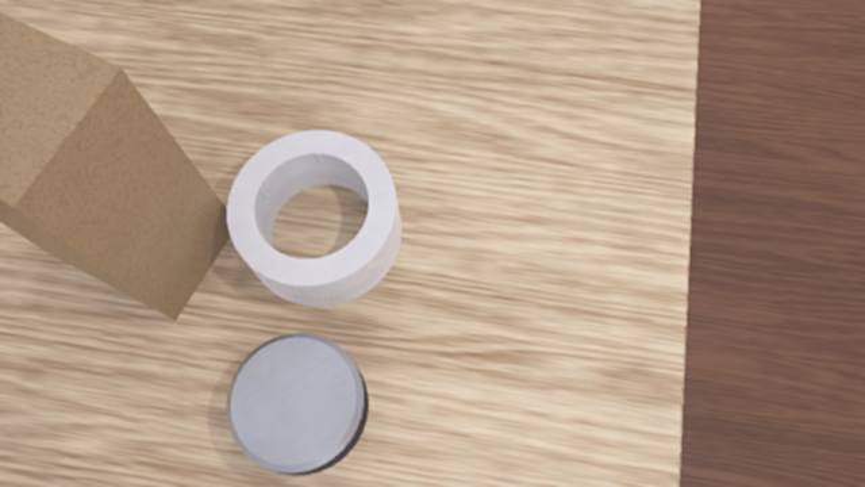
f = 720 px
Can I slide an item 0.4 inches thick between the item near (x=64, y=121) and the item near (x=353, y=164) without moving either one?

No

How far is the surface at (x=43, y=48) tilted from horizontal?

0 deg

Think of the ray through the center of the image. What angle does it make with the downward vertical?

21 deg

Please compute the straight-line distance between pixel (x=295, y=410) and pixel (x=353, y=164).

6.4 inches

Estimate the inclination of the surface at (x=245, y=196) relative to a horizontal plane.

0 deg

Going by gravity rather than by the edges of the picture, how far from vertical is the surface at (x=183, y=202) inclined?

0 deg

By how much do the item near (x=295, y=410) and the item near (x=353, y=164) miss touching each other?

1.0 inches

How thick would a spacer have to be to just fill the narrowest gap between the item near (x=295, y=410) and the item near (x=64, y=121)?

2.7 inches

